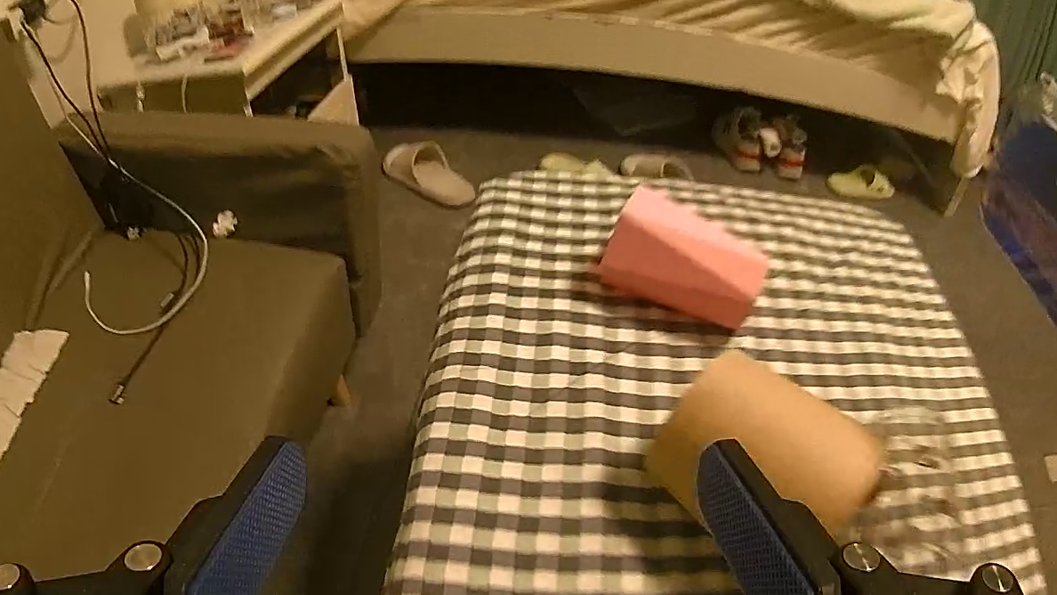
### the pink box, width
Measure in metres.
About 0.057 m

